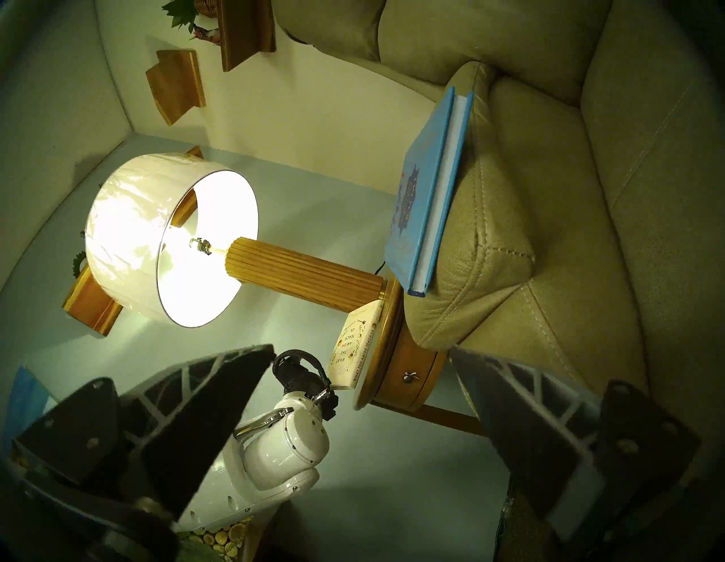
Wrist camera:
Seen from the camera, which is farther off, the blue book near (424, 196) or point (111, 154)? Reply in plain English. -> Comparing how far the blue book near (424, 196) and point (111, 154) are from the camera, the farther is point (111, 154).
